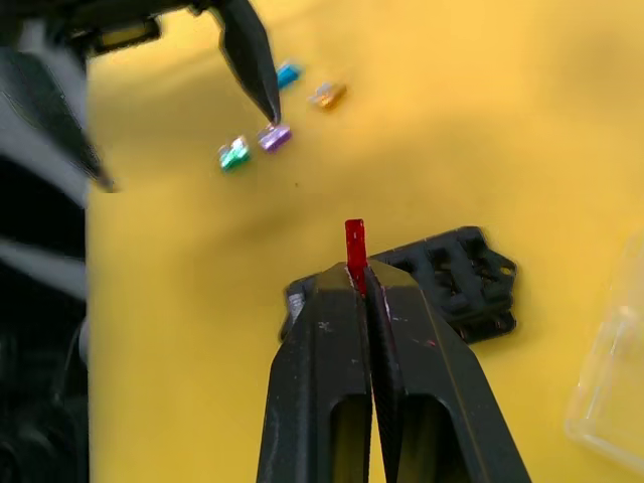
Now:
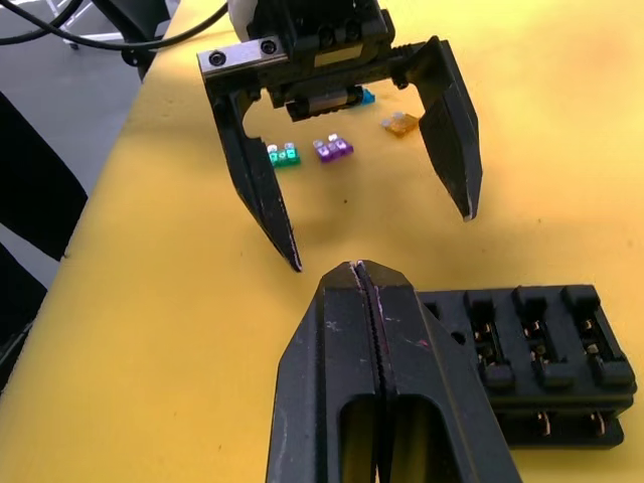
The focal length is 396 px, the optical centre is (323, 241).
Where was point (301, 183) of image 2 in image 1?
[255, 177]
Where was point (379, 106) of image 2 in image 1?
[303, 81]
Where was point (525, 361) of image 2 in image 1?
[438, 296]
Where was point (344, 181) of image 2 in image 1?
[291, 166]
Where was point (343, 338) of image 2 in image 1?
on the gripper
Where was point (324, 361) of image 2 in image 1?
on the gripper
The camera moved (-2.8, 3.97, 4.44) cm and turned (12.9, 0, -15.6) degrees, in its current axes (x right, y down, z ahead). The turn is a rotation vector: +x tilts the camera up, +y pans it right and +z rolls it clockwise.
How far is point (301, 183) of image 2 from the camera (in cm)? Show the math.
In image 1: (255, 177)
Lens distortion: small
Corrected for the turn = (255, 177) rotated by (-12.9, 0, 15.6) degrees = (263, 250)
Parallax in y = 250 - 183 = 67 px
Pixels from centre = 250 - 241 = 9 px
Depth = (focal length * move down - pixels from centre * move ahead) / parallax = (396 * 3.97 - 9 * 4.44) / 67 = (1572.12 - 39.96) / 67 = 1532.16 / 67 = 22.9 cm
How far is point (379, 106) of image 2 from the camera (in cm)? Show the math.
In image 1: (303, 81)
Lens distortion: small
Corrected for the turn = (303, 81) rotated by (-12.9, 0, 15.6) degrees = (334, 177)
Parallax in y = 177 - 106 = 71 px
Pixels from centre = 177 - 241 = -64 px
Depth = (focal length * move down - pixels from centre * move ahead) / parallax = (396 * 3.97 - (-64) * 4.44) / 71 = (1572.12 - (-284.16)) / 71 = 1856.28 / 71 = 26.1 cm
